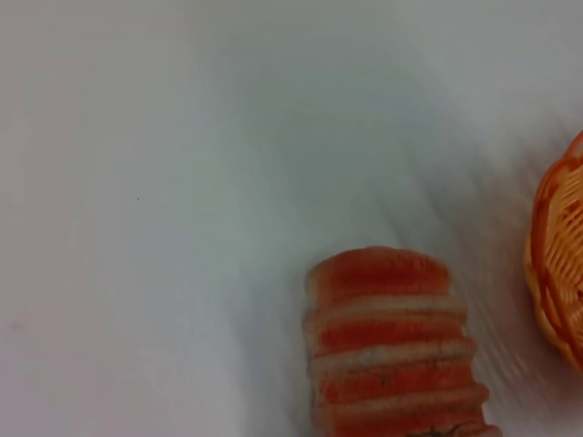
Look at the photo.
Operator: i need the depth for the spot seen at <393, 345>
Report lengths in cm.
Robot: 18.7cm
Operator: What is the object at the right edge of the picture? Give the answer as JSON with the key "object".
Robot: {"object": "basket"}
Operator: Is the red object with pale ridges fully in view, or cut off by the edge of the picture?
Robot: Cut off at the bottom
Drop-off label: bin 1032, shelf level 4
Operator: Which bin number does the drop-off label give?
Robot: The drop-off label gives bin 1032.
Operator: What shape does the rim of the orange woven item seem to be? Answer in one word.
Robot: Round
